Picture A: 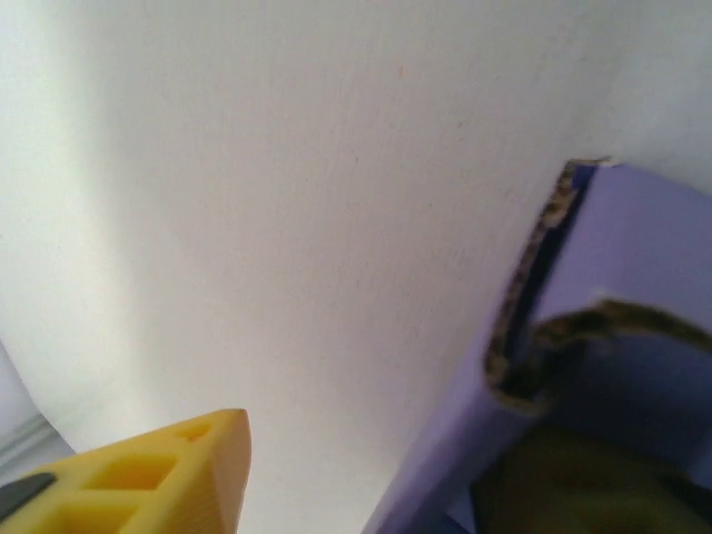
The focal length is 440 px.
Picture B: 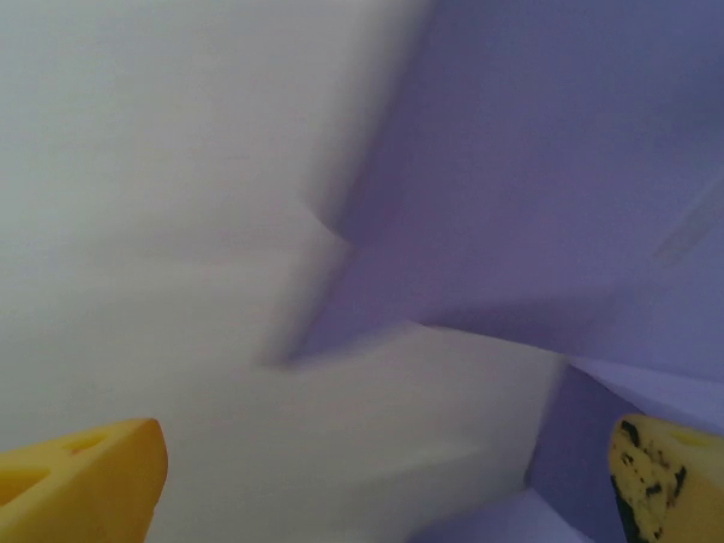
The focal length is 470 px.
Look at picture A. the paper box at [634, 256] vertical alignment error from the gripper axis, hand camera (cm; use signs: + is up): 5.0
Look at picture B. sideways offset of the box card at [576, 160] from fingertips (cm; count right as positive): 7.6
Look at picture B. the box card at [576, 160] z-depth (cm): 19.1
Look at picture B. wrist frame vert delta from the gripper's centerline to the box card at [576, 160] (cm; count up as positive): 2.7
